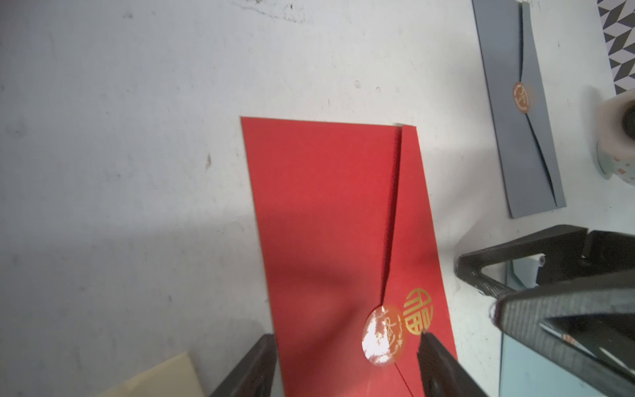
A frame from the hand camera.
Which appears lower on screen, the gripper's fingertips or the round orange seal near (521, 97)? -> the gripper's fingertips
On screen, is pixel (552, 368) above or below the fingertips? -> below
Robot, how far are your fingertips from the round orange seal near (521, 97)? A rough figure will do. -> 286 mm
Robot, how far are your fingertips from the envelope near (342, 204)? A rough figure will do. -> 63 mm
